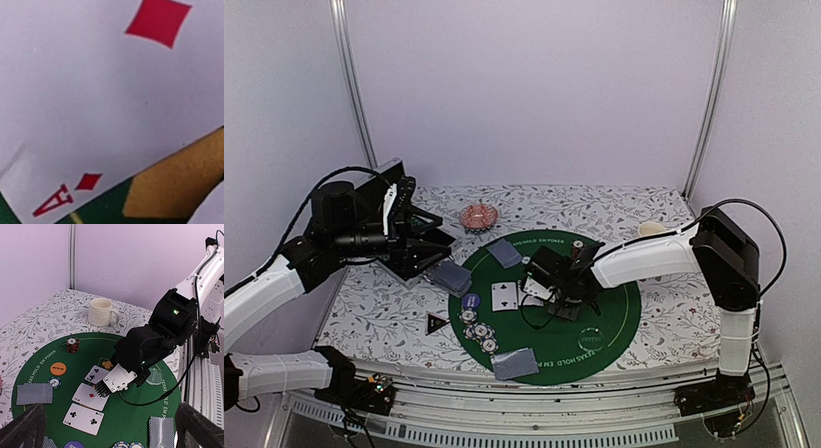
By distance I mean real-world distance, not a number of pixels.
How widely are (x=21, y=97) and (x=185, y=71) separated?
0.117 ft

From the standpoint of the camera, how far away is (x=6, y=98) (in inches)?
2.64

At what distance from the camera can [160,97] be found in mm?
77

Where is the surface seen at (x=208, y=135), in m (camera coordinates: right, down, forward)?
(0.023, 0.005, 0.084)

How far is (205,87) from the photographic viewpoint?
8.1cm

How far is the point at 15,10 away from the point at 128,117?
3.2 cm

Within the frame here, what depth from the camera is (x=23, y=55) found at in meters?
0.067

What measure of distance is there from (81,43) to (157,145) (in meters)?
0.028

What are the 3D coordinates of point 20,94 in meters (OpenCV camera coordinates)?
(-0.018, -0.004, 0.068)

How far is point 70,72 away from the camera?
7.0 cm

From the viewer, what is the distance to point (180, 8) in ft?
0.251

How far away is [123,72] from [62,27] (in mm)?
16

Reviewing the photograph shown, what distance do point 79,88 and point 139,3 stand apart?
0.071ft

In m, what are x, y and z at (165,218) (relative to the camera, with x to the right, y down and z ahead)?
(0.013, 0.025, 0.082)

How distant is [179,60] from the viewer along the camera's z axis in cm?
7.8

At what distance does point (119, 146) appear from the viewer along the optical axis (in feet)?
0.248

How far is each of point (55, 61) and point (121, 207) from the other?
0.115 feet

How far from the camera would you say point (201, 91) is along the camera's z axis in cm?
8.1
